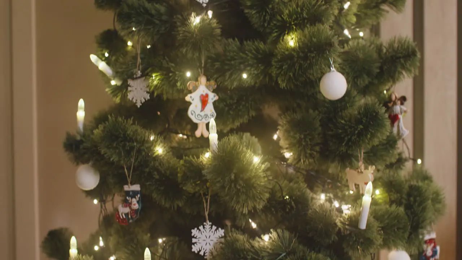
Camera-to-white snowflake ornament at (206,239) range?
1036 millimetres.

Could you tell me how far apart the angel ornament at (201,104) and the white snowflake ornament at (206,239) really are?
287 millimetres.

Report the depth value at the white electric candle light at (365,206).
993 millimetres.

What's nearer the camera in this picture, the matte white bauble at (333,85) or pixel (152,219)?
The matte white bauble at (333,85).

